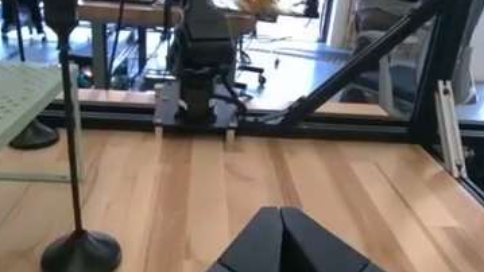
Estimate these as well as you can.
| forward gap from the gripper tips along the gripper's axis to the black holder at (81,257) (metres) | 0.24 |
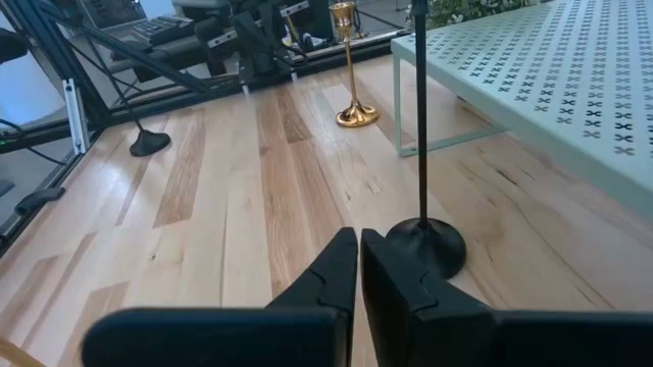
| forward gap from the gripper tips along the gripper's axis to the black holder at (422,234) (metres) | 0.14 |
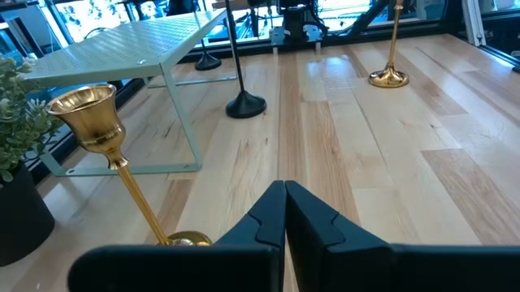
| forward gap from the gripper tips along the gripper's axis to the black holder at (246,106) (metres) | 0.34 |
